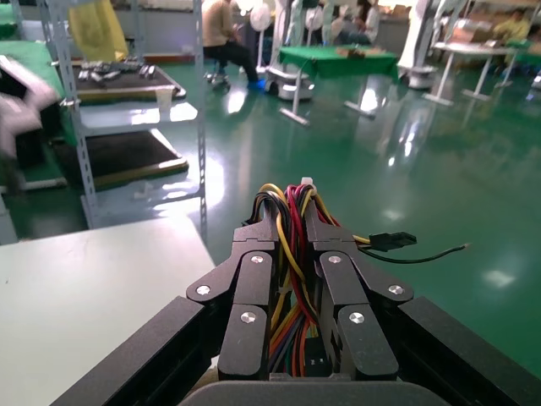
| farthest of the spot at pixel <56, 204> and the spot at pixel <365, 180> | the spot at pixel <365, 180> |
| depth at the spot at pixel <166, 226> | 1.02 m |
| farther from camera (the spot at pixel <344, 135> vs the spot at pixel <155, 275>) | the spot at pixel <344, 135> |
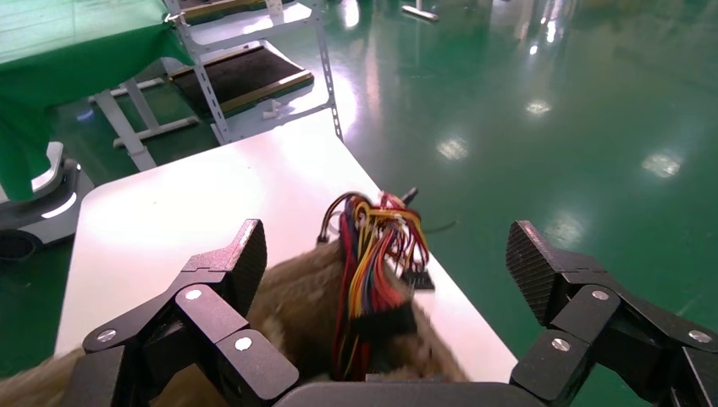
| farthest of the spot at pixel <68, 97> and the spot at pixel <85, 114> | the spot at pixel <85, 114> |
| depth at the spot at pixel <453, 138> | 2.05 m |
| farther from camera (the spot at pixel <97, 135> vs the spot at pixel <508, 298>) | the spot at pixel <97, 135> |
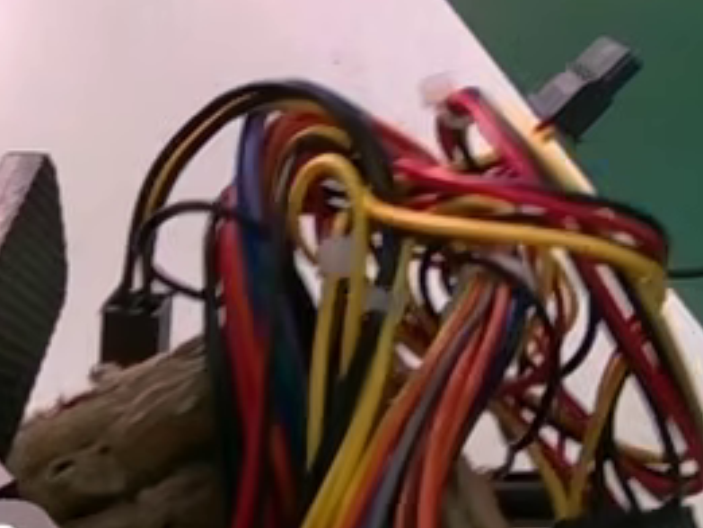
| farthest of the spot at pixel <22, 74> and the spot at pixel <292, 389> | the spot at pixel <22, 74> |
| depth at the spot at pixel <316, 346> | 0.16 m |
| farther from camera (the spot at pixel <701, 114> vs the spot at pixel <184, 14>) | the spot at pixel <701, 114> |
